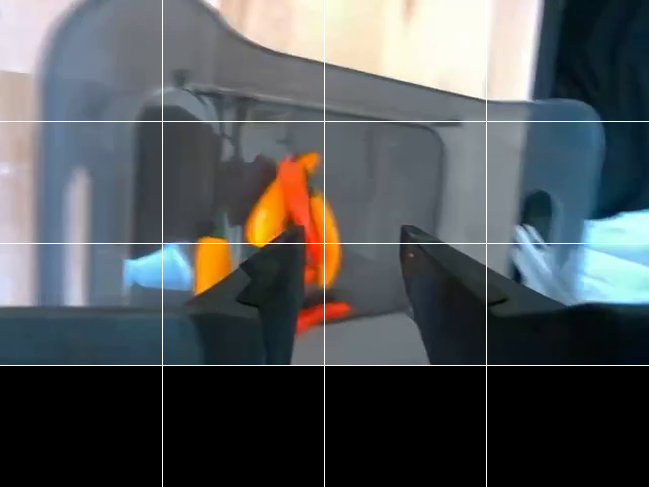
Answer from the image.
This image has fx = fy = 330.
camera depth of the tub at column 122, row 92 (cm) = 13.3
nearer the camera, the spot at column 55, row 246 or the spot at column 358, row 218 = spot at column 55, row 246
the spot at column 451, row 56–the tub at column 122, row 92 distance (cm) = 18.5
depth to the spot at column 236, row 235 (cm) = 16.0
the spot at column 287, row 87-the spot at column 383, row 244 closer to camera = spot at column 287, row 87
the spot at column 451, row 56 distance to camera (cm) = 20.8
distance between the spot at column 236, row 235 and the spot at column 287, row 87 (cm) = 7.7
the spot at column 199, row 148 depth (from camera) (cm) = 14.8
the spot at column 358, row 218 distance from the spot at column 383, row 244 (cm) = 2.6
